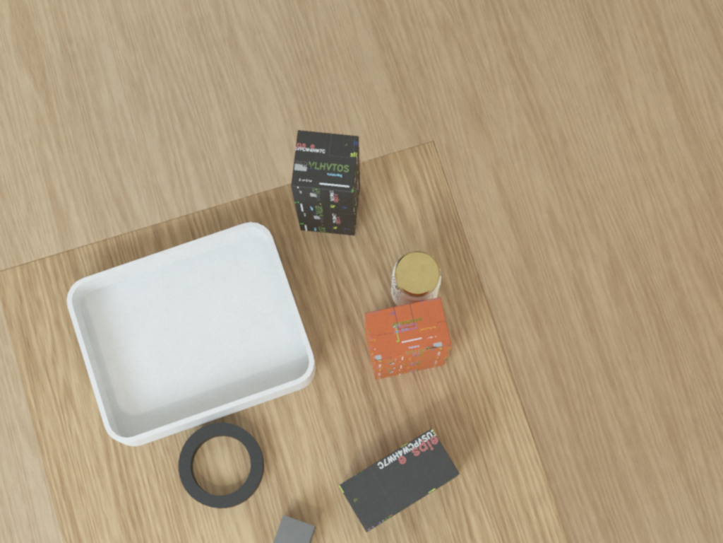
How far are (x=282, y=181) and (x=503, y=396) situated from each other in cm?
98.5

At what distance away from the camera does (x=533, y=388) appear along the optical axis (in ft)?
7.984

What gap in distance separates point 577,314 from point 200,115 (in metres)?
0.836

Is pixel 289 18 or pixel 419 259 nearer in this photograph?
pixel 419 259

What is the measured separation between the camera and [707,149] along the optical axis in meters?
2.531

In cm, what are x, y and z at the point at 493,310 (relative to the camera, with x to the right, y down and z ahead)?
(25.4, 7.5, 246.6)

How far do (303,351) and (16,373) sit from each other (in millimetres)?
971

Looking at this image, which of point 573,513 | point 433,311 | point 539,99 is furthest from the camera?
point 539,99

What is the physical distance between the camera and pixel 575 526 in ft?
7.804

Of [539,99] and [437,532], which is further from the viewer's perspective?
[539,99]

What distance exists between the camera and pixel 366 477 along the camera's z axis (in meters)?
1.562

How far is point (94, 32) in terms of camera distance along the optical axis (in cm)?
259.2

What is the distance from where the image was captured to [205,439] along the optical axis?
1.629 meters

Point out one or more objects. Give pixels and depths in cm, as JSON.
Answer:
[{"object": "box", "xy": [399, 480], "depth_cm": 156.1}]

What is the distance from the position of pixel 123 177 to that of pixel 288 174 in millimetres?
325

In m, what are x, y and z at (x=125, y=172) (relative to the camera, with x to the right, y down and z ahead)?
(-0.464, -0.195, 2.529)

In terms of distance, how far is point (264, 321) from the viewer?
1682 mm

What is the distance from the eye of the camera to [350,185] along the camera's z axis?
1.502 meters
